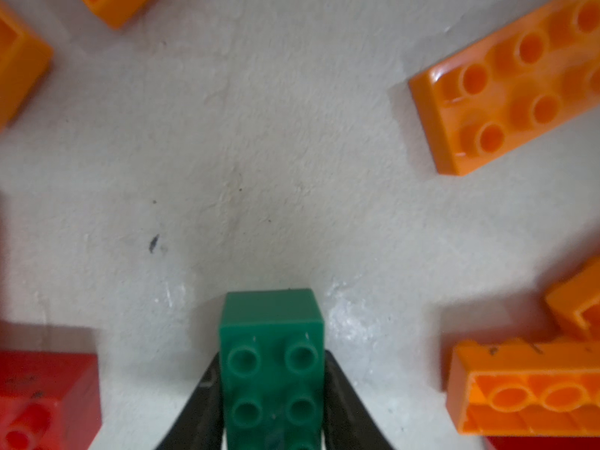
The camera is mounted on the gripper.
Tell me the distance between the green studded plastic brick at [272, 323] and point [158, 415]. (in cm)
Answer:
6.9cm
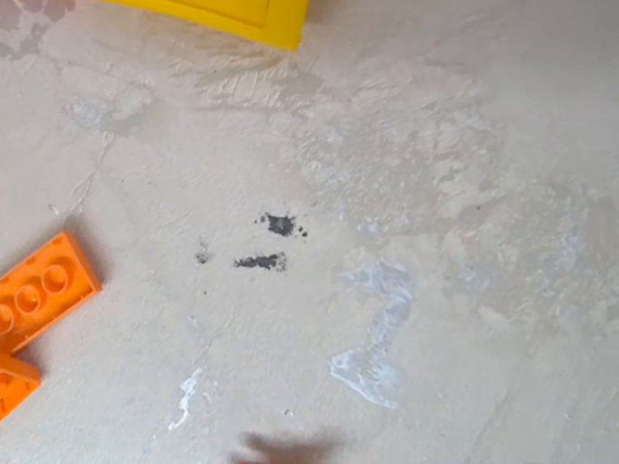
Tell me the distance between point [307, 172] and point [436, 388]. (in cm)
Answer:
10.3cm
